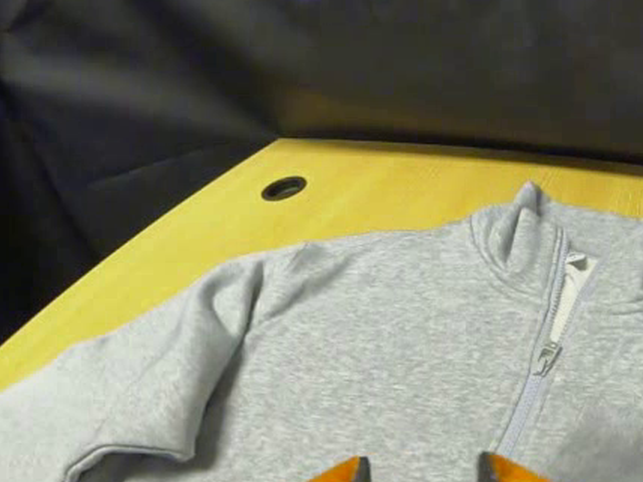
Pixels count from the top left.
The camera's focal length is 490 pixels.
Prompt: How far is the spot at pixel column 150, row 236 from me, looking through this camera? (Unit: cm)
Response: Approximately 53.4 centimetres

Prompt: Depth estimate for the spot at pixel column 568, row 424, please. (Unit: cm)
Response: Approximately 19.5 centimetres

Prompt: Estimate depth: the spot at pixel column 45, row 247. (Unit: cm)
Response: Approximately 83.8 centimetres

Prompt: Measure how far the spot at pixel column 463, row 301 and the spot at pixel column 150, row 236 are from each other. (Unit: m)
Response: Approximately 0.377 metres

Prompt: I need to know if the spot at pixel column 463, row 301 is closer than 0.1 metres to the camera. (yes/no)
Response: No

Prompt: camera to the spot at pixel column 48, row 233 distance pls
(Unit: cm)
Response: Approximately 83.2 centimetres

